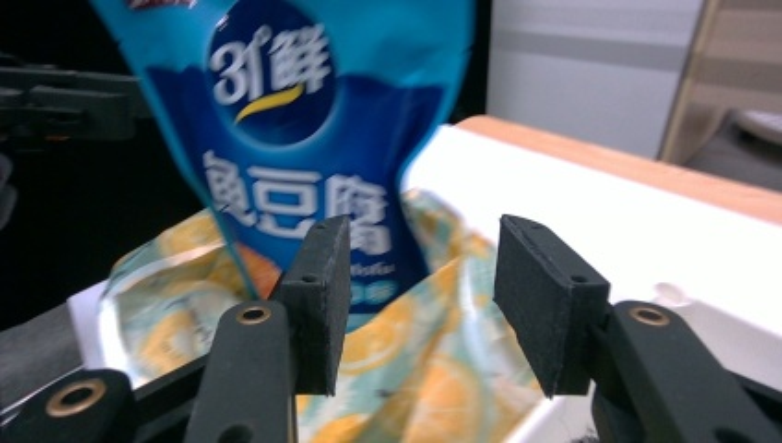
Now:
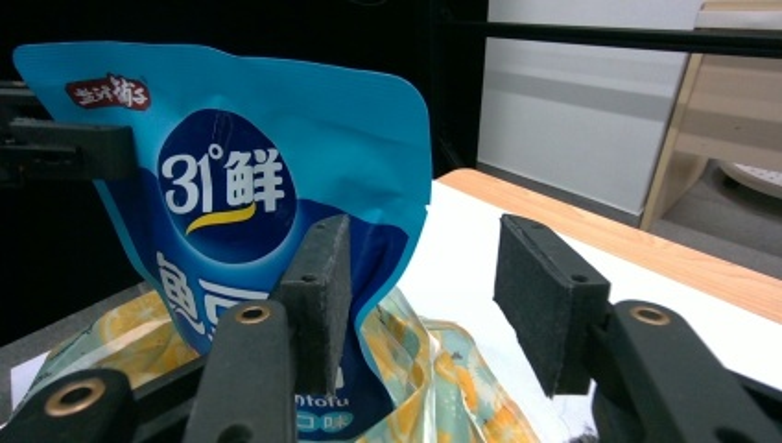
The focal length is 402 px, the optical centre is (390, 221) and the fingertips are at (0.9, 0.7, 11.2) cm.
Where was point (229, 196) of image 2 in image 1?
[275, 80]
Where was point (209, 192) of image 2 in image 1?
[256, 78]
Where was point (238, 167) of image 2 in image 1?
[283, 50]
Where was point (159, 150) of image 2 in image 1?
[209, 41]
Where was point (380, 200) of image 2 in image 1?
[419, 60]
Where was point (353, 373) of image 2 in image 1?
[399, 238]
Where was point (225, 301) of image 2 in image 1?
[276, 185]
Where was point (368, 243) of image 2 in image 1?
[407, 106]
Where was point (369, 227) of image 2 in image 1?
[407, 92]
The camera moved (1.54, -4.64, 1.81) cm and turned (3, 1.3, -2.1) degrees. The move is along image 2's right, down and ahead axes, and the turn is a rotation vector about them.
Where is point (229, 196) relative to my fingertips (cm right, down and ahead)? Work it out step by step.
In image 1: (275, 80)
Lens distortion: small
Corrected for the turn = (275, 80) rotated by (-3, -1.3, 2.1) degrees = (272, 98)
Shift in y = 98 - 196 = -98 px
Pixels from centre = 98 - 221 = -123 px
Depth = (focal length × move down - pixels from centre × move ahead) / shift = (402 × (-4.64) - (-123) × 1.81) / (-98) = (-1865.28 - (-222.63)) / (-98) = -1642.65 / (-98) = 16.8 cm
Right of the camera = (x - centre x) × depth / focal length = (229 - 390) × 16.8 / 402 = -6.7 cm
Down from the camera = (y - centre y) × depth / focal length = (196 - 221) × 16.8 / 402 = -1.0 cm
Offset = (right, down, depth) - fingertips = (-6.7, -1.0, 16.8) - (0.9, 0.7, 11.2) = (-7.6, -1.7, 5.6) cm
Would the fingertips close on that exact spot? no
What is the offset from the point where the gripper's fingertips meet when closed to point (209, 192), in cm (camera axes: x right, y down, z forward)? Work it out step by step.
In image 1: (256, 78)
Lens distortion: small
Corrected for the turn = (256, 78) rotated by (-3, -1.3, 2.1) degrees = (253, 95)
Shift in y = 95 - 192 = -97 px
Pixels from centre = 95 - 221 = -126 px
Depth = (focal length × move down - pixels from centre × move ahead) / shift = (402 × (-4.64) - (-126) × 1.81) / (-97) = (-1865.28 - (-228.06)) / (-97) = -1637.22 / (-97) = 16.9 cm
Right of the camera = (x - centre x) × depth / focal length = (209 - 390) × 16.9 / 402 = -7.6 cm
Down from the camera = (y - centre y) × depth / focal length = (192 - 221) × 16.9 / 402 = -1.2 cm
Offset = (right, down, depth) - fingertips = (-7.6, -1.2, 16.9) - (0.9, 0.7, 11.2) = (-8.5, -1.9, 5.7) cm
Would the fingertips close on that exact spot? no
